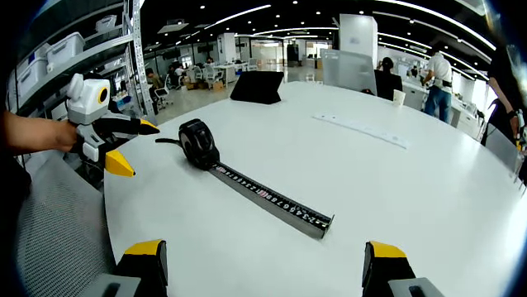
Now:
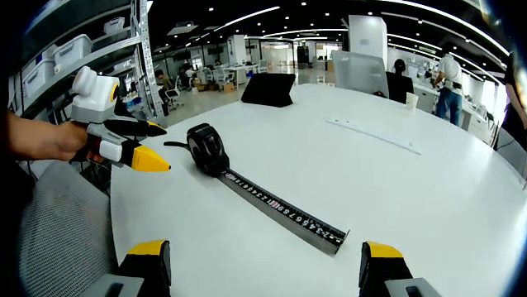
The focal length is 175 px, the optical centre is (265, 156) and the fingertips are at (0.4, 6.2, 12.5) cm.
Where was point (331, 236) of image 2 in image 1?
[317, 221]
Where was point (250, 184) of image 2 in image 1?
[240, 176]
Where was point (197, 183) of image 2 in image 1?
[189, 176]
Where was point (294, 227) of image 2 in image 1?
[281, 213]
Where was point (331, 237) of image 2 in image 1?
[317, 222]
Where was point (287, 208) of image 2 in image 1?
[274, 197]
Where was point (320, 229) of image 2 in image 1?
[307, 215]
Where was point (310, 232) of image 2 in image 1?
[297, 218]
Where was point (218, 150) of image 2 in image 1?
[209, 145]
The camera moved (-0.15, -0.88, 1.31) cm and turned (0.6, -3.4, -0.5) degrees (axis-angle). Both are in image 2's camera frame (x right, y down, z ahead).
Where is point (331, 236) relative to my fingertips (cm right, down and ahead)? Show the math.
Same point in image 1: (317, 221)
Lens distortion: too large to triangulate
Depth ≈ 17.4 cm
Right of the camera ≈ 7.4 cm
Down from the camera ≈ 8.9 cm
From the fingertips = (right, down, depth) - fingertips = (7.4, 8.9, 17.4) - (0.4, 6.2, 12.5) = (7.0, 2.7, 4.9) cm
Between the fingers? no
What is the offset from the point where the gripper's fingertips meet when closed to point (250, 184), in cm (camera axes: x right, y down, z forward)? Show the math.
Same point in image 1: (240, 176)
Lens distortion: small
With the camera's turn undone = (240, 176) rotated by (-0.6, 3.4, 0.5) degrees = (250, 178)
Disparity in y = 178 - 184 = -6 px, too small to triangulate
Depth ≈ 26.6 cm
Right of the camera = (x - centre x) × depth / focal length = (250 - 265) × 26.6 / 175 = -2.3 cm
Down from the camera = (y - centre y) × depth / focal length = (184 - 156) × 26.6 / 175 = 4.3 cm
From the fingertips = (right, down, depth) - fingertips = (-2.3, 4.3, 26.6) - (0.4, 6.2, 12.5) = (-2.7, -1.9, 14.1) cm
Between the fingers? no
